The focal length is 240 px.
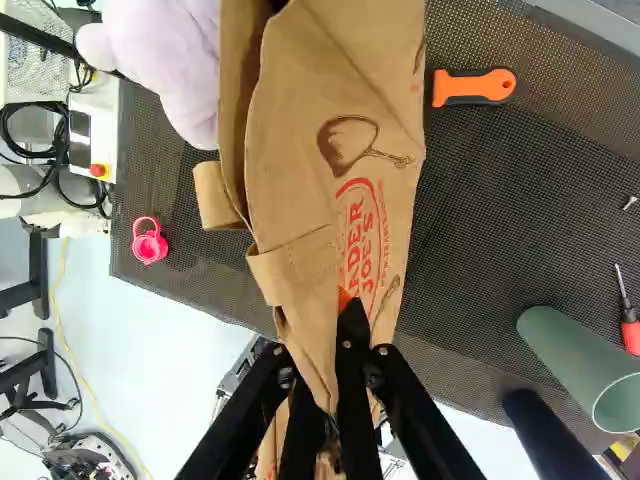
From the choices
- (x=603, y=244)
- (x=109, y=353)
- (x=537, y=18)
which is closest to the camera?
(x=537, y=18)

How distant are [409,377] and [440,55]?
1.316 ft

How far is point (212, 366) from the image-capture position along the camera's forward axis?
4.404 ft

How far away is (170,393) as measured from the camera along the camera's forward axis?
1429 millimetres

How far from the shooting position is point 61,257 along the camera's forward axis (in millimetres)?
1251

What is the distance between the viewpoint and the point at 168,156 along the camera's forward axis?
1.315 ft

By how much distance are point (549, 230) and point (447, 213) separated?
0.158m

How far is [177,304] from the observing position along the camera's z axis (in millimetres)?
1255

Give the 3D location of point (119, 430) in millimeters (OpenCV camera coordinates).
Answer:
(-1428, 1229, 1570)

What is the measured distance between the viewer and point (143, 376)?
141.3 cm

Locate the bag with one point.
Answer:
[320,160]

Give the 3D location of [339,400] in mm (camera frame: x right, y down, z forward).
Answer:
(4, 65, 102)

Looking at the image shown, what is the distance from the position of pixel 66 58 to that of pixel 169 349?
52.89 inches

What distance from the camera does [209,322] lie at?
1.264 meters

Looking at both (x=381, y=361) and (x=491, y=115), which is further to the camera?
(x=491, y=115)

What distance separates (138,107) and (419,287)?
0.557 metres

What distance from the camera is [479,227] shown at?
0.378 metres
